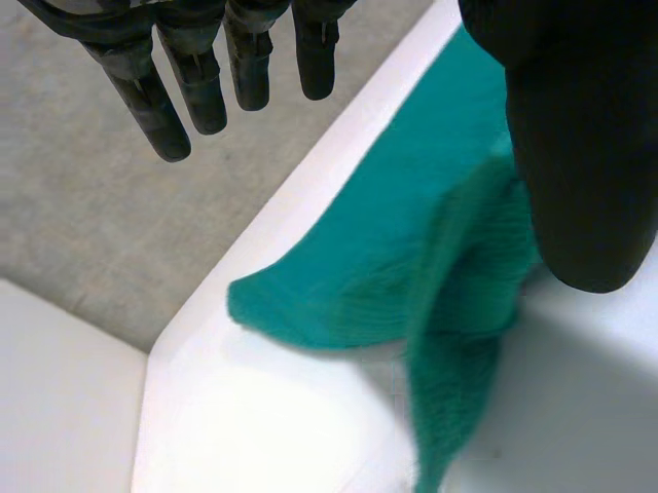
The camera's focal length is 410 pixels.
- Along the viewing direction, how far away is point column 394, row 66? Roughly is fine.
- 26 in
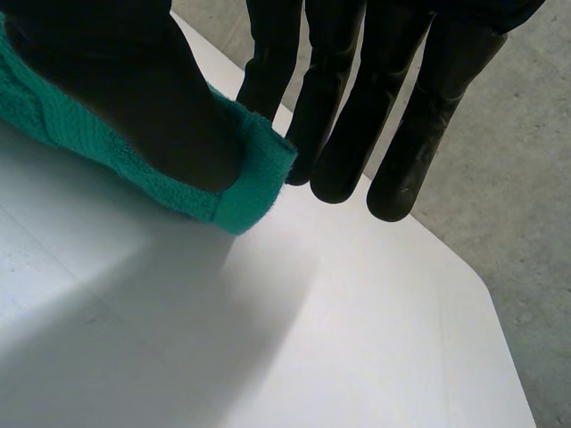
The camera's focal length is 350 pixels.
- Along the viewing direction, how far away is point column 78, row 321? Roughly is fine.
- 6 in
